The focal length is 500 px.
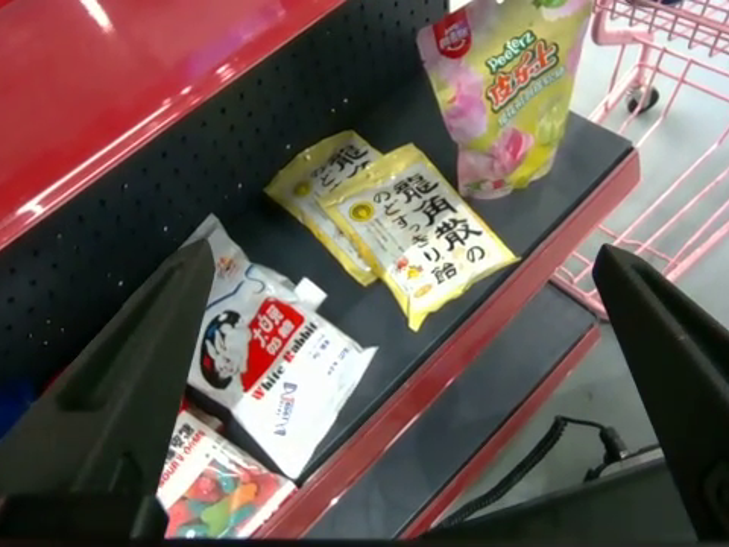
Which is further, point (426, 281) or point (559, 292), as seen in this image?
point (559, 292)

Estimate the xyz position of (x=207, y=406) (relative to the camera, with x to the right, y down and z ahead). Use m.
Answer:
(-0.147, 0.124, 0.462)

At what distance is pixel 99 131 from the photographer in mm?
118

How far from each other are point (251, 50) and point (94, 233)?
17.03 inches

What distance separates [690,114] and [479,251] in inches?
38.83

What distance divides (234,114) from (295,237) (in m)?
0.146

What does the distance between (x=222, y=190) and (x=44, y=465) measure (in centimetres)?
52.7

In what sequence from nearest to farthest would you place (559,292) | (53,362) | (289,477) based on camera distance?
1. (289,477)
2. (53,362)
3. (559,292)

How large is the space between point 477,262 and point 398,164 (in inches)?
6.04

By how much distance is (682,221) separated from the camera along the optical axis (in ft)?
3.401

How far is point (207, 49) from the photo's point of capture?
0.125 meters

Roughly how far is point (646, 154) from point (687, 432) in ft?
4.022

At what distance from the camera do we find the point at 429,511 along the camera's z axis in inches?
31.00

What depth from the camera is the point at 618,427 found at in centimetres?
89.1

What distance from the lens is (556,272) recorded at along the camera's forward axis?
37.10 inches

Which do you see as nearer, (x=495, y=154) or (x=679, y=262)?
(x=495, y=154)

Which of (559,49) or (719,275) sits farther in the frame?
(719,275)

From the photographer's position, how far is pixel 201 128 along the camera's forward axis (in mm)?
512

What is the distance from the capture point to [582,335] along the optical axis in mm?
873

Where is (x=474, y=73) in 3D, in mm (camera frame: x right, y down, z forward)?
(97, -177, 444)

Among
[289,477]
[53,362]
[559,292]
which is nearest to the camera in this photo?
[289,477]

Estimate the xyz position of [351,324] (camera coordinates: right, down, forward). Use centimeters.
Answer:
(-1.4, 5.2, 50.6)

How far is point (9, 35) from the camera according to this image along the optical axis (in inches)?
4.10
